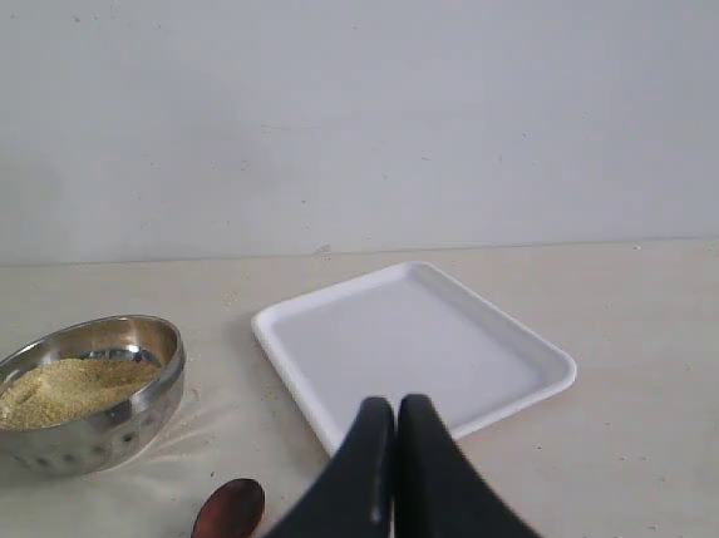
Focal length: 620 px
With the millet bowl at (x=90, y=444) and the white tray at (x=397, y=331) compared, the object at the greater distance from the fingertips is the white tray.
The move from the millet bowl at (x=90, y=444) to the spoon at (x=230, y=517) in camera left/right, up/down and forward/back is 3.8 inches to the right, 1.5 inches down and 0.9 inches back.
